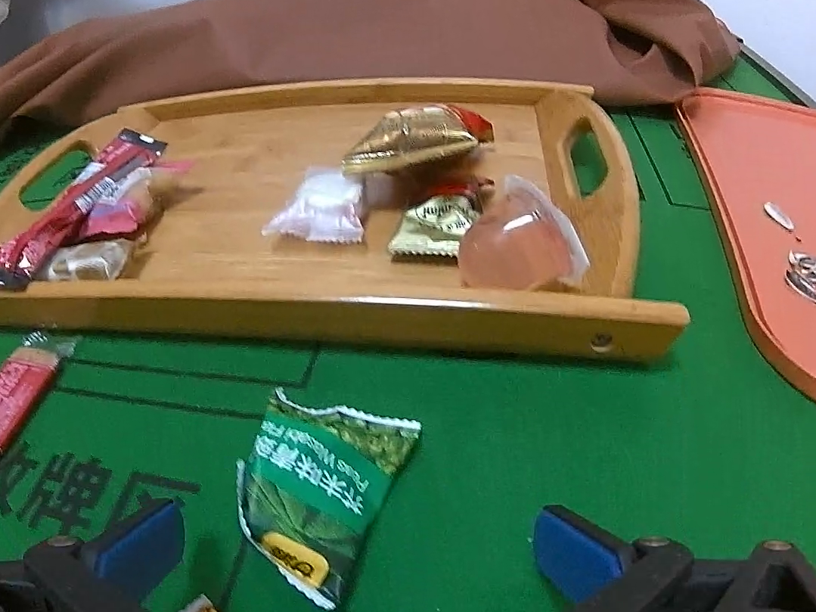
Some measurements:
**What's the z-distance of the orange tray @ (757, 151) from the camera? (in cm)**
Approximately 30.9 centimetres.

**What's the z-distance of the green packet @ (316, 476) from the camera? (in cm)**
Approximately 15.9 centimetres.

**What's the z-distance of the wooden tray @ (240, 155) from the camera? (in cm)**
Approximately 34.0 centimetres.

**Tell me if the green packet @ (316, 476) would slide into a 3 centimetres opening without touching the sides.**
no

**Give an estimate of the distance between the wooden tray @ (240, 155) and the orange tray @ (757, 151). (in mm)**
Estimated: 363 millimetres.

